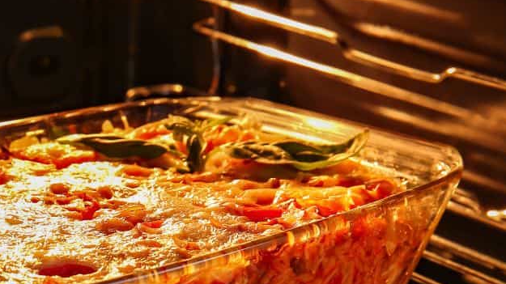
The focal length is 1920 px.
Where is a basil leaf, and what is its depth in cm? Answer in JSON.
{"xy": [298, 152], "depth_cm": 94.9}
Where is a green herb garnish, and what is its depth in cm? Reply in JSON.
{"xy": [234, 150], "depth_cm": 95.0}
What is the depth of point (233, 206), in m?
0.901
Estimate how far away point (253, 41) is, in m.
1.078
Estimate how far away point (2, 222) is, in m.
0.885
